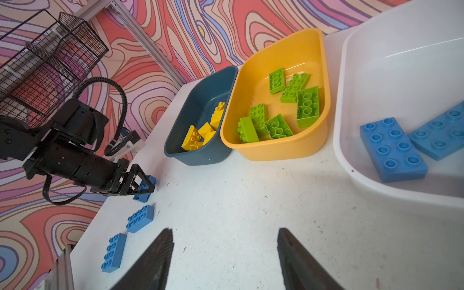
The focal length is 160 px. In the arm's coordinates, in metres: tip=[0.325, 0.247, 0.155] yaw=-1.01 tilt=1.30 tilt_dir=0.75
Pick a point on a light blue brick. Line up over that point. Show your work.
Light blue brick: at (398, 162)
Where the gripper would land: (291, 273)
Offset right in the picture: about 0.135 m
Offset up in the picture: about 0.070 m
Picture right, in the arm's axes = (cos(yaw), sin(yaw)) = (cos(-1.01), sin(-1.01)) = (0.532, -0.847)
Picture up, in the arm's axes = (-sin(yaw), cos(yaw)) = (0.847, 0.532)
Move = offset right * picture right + offset up * picture up = 0.135 * (0.532, -0.847) + 0.070 * (0.847, 0.532) = (0.131, -0.077) m
New position = tip + move = (0.325, 0.247) + (0.131, -0.077) = (0.456, 0.170) m
Distance to move = sqrt(0.131^2 + (-0.077)^2) = 0.152 m
Lined up to begin with (within 0.02 m)? 0.152 >= 0.02, so no
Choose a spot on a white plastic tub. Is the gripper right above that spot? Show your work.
White plastic tub: at (402, 68)
Where the gripper would land: (291, 273)
Offset right in the picture: about 0.218 m
Offset up in the picture: about 0.198 m
Picture right, in the arm's axes = (cos(yaw), sin(yaw)) = (cos(-1.01), sin(-1.01)) = (0.532, -0.847)
Picture up, in the arm's axes = (-sin(yaw), cos(yaw)) = (0.847, 0.532)
Move = offset right * picture right + offset up * picture up = 0.218 * (0.532, -0.847) + 0.198 * (0.847, 0.532) = (0.284, -0.079) m
New position = tip + move = (0.325, 0.247) + (0.284, -0.079) = (0.609, 0.168) m
Distance to move = sqrt(0.284^2 + (-0.079)^2) = 0.295 m
Lined up (within 0.02 m)? 0.295 >= 0.02, so no
